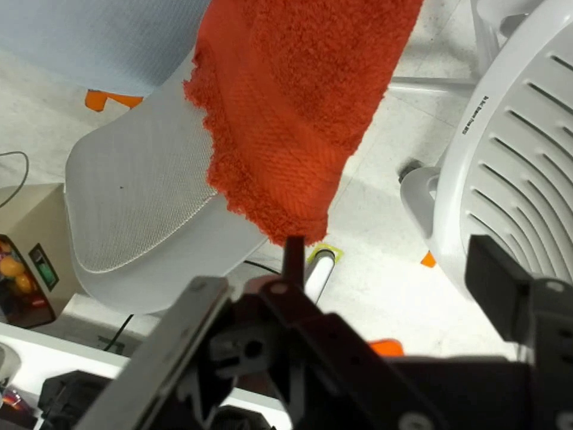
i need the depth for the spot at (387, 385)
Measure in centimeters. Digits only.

7.7

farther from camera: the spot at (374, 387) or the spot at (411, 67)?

spot at (411, 67)

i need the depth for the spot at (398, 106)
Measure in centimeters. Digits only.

114.3

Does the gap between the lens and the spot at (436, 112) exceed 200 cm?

No

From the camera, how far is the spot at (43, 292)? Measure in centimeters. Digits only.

115.8

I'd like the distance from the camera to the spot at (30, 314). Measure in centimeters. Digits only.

120.5

